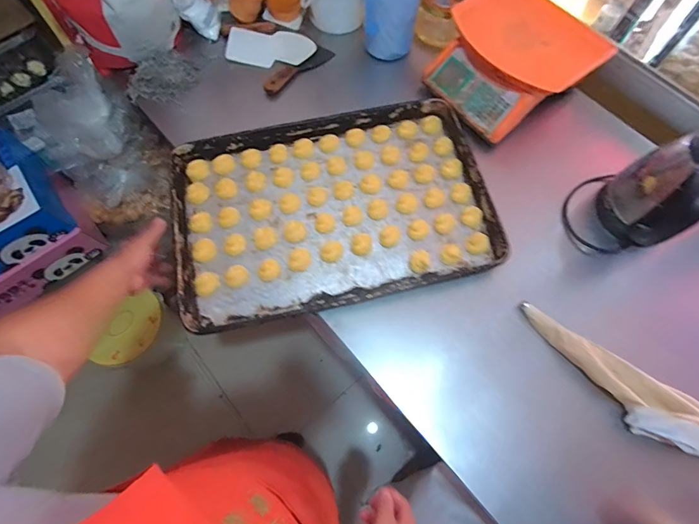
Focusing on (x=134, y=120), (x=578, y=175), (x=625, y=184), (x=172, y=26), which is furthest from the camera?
(x=134, y=120)

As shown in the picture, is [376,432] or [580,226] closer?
[580,226]

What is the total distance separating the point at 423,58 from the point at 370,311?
27.27 inches

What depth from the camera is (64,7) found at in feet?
2.601

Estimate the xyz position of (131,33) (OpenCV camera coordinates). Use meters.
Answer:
(-0.451, -0.473, 0.819)

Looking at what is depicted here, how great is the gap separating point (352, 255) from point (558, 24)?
644mm

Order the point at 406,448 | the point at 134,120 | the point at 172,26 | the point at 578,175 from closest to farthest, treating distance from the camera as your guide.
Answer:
1. the point at 578,175
2. the point at 172,26
3. the point at 134,120
4. the point at 406,448

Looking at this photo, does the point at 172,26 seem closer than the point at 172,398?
Yes

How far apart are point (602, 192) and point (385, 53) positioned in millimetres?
579

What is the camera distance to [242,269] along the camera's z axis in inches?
27.65

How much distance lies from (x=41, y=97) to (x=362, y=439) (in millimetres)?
1366

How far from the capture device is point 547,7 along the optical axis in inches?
31.39

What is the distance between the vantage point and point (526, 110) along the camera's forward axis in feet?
2.519

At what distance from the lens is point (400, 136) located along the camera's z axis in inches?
32.26

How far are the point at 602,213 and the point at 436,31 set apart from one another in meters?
0.586

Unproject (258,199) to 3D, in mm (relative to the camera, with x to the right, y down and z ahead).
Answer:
(-171, -118, 738)

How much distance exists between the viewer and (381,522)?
1.589 ft

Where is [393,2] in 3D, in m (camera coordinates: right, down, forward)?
(0.091, -0.523, 0.778)

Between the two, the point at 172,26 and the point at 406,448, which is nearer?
the point at 172,26

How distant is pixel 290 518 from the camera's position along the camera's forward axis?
19.28 inches

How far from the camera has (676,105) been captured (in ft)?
2.609

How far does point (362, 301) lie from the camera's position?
27.16 inches

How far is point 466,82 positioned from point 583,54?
0.746 feet
